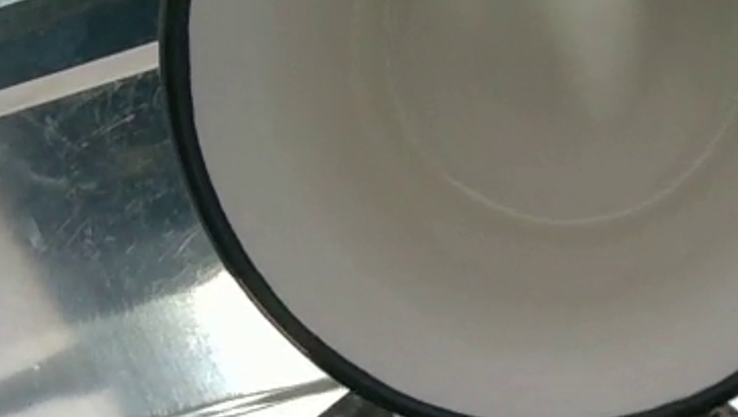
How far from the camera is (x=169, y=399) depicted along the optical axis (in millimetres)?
237

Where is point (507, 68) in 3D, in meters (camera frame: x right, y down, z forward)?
(0.025, -0.025, 0.158)

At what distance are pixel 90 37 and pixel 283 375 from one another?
3.51 inches

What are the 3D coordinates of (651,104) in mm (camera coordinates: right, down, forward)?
(49, -18, 148)

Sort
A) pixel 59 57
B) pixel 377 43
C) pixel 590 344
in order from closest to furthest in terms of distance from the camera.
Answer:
pixel 590 344
pixel 377 43
pixel 59 57

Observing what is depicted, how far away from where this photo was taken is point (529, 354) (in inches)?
4.62

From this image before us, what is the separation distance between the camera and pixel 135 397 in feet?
0.785

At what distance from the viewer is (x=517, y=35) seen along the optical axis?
0.512 ft

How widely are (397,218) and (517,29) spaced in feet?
0.142

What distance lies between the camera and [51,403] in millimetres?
245

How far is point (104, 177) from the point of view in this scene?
0.741 ft

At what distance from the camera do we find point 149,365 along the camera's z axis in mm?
236

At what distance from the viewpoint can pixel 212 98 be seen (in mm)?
117

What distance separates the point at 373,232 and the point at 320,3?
0.033m

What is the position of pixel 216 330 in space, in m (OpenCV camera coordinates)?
(-0.037, 0.031, 0.229)

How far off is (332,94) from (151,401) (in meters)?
0.133

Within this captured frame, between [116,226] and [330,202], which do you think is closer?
[330,202]

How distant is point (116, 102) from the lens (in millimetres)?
221

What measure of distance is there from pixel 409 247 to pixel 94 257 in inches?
4.78

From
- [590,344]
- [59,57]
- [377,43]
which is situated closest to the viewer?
[590,344]

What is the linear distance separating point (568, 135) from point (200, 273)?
108 mm

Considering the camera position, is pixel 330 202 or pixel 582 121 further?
pixel 582 121
